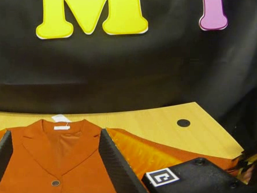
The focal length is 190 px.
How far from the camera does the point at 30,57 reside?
0.498 metres

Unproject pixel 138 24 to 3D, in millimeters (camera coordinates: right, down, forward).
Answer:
(41, -239, 523)

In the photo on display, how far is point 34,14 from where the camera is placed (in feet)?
1.413

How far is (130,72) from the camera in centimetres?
61.6

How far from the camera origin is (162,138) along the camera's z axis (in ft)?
1.897

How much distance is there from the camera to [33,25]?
1.464ft

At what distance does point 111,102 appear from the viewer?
68.9 cm

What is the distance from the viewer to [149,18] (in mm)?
525

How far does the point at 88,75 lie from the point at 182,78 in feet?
1.132

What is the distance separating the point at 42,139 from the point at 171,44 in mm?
528

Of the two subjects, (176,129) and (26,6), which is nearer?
(26,6)

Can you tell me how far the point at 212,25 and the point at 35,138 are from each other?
735 millimetres

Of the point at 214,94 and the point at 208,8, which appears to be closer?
the point at 208,8

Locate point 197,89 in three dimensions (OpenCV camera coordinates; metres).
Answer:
(0.280, -0.017, 0.714)

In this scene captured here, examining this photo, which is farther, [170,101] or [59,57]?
[170,101]

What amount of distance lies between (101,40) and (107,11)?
10.2 centimetres

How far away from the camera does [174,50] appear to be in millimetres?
589
